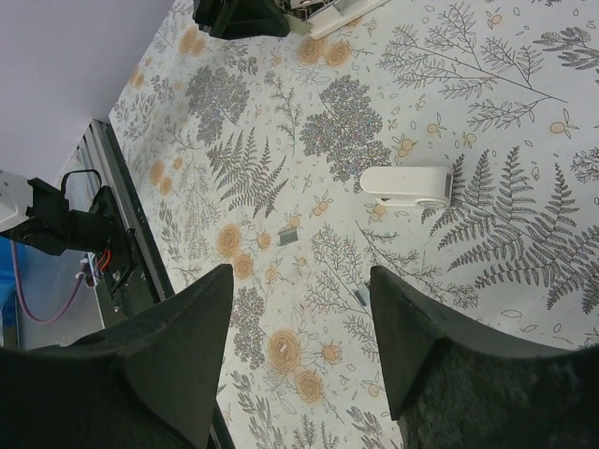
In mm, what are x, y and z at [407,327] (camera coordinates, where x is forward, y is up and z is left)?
(95, -26, -27)

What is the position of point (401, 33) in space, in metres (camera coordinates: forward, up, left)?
(0.341, 0.184, -0.093)

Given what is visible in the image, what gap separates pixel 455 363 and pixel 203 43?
0.604 meters

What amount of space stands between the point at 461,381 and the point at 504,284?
8.63 inches

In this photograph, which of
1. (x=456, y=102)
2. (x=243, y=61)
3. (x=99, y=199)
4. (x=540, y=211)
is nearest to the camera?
(x=540, y=211)

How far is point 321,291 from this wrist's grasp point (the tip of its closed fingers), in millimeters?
196

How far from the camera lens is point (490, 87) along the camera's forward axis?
28.2 cm

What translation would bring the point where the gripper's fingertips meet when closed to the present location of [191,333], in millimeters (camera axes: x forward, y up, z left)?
(-55, -9, 28)

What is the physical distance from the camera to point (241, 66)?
48.2 centimetres

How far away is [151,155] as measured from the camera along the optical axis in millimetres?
585

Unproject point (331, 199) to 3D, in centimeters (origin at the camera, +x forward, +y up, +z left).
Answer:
(35.4, 2.8, -2.8)

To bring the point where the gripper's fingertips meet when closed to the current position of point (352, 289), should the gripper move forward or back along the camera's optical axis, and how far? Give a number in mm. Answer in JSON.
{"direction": "forward", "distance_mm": 173}

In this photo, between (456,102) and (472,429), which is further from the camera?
(456,102)

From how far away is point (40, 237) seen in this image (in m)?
0.497

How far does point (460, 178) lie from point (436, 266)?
71 mm

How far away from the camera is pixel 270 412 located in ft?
1.149

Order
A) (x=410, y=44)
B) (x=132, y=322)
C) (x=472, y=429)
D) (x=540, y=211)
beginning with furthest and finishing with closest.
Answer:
1. (x=410, y=44)
2. (x=540, y=211)
3. (x=132, y=322)
4. (x=472, y=429)

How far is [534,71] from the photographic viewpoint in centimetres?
26.5

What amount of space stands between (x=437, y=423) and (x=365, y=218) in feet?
0.848

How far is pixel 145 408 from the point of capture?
0.223ft

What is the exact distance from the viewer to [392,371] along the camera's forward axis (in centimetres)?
11.2

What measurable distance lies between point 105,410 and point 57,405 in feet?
0.035

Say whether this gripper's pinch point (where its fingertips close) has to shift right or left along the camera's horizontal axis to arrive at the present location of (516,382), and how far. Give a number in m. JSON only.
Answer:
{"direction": "right", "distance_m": 0.029}

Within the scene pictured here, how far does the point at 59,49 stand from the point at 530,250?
79.3 cm

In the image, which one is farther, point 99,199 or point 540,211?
point 99,199

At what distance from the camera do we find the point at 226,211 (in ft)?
1.458

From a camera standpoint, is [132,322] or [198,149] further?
[198,149]
